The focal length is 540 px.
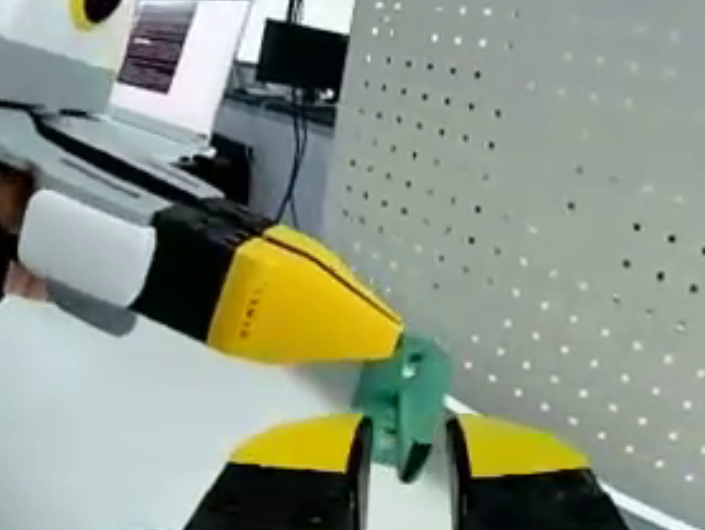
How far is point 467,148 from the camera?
1.353 ft

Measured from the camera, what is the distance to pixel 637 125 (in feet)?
0.994

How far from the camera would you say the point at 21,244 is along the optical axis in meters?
0.107

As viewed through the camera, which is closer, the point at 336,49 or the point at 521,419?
the point at 521,419

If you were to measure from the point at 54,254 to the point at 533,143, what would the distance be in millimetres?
336

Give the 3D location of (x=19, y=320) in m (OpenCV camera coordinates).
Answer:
(-0.321, 0.068, 0.448)

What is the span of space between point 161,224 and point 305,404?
0.344 meters

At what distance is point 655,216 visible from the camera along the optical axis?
0.305m

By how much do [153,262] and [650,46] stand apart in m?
0.319

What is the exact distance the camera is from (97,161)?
151 millimetres

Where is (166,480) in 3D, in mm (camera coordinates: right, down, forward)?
(-124, 148, 326)

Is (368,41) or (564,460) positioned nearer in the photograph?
(564,460)

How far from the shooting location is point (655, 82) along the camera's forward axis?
287 mm

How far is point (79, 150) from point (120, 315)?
51 mm

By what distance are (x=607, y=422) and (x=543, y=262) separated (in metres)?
0.130

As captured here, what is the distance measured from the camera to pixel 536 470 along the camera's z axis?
0.280 ft

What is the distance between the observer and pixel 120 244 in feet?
0.371

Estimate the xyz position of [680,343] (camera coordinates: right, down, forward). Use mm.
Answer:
(210, 60, 302)

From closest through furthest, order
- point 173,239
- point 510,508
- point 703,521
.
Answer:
point 510,508
point 173,239
point 703,521

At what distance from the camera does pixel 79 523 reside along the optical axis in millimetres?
270

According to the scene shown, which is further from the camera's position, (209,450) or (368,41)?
(368,41)

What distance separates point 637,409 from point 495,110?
0.812ft

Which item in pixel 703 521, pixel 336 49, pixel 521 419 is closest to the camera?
pixel 703 521
